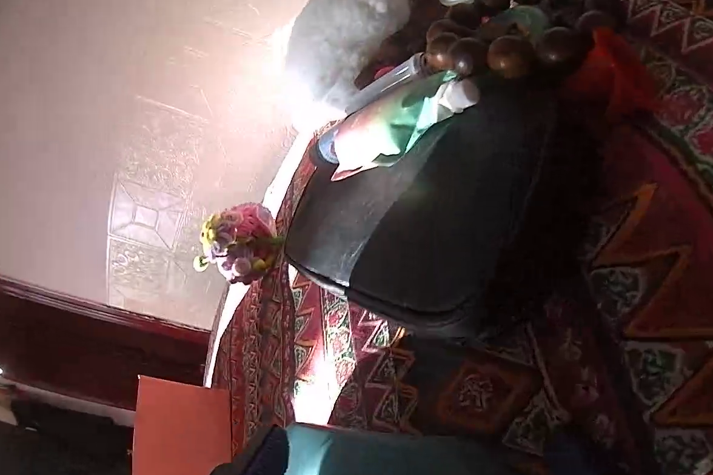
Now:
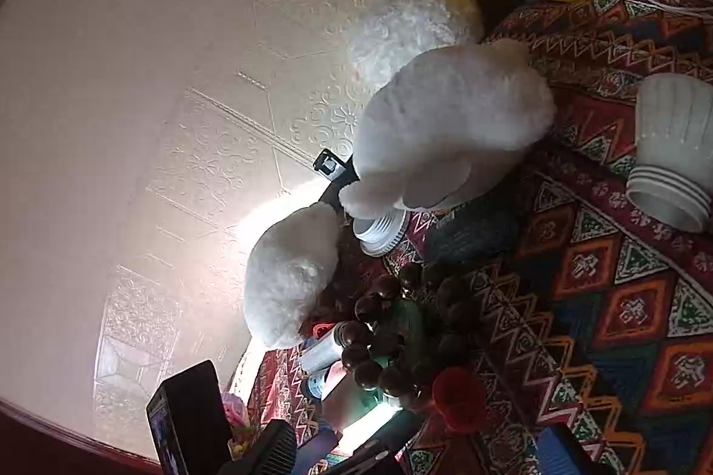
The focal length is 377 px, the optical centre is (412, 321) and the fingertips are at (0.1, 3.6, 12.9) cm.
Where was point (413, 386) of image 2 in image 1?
[540, 54]
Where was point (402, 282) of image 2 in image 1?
out of view
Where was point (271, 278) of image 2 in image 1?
[326, 18]
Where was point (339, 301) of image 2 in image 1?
[412, 44]
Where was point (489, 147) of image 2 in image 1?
out of view
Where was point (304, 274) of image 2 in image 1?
[370, 10]
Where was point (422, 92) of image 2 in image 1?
out of view
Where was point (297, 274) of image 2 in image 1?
[361, 10]
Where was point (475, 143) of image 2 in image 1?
out of view
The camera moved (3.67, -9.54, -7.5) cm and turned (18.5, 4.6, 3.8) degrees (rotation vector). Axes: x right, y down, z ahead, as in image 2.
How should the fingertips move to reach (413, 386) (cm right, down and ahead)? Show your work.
Same point in image 1: (540, 54)
Lens distortion: too large to triangulate
Depth ~ 21.2 cm
Right of the camera = (x - centre x) * depth / focal length = (413 - 412) * 21.2 / 377 = 0.1 cm
Down from the camera = (y - centre y) * depth / focal length = (386 - 321) * 21.2 / 377 = 3.7 cm
Offset = (right, down, depth) - fingertips = (0.1, 3.7, 21.2) - (0.1, 3.6, 12.9) = (0.0, 0.1, 8.3) cm
Would the fingertips close on that exact spot? no
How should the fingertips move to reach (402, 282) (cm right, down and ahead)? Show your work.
Same point in image 1: out of view, so can't triangulate
Depth ~ 26.3 cm
Right of the camera = (x - centre x) * depth / focal length = (402 - 412) * 26.3 / 377 = -0.7 cm
Down from the camera = (y - centre y) * depth / focal length = (282 - 321) * 26.3 / 377 = -2.7 cm
Offset = (right, down, depth) - fingertips = (-0.7, -2.7, 26.3) - (0.1, 3.6, 12.9) = (-0.8, -6.3, 13.4) cm
Would the fingertips close on that exact spot? no
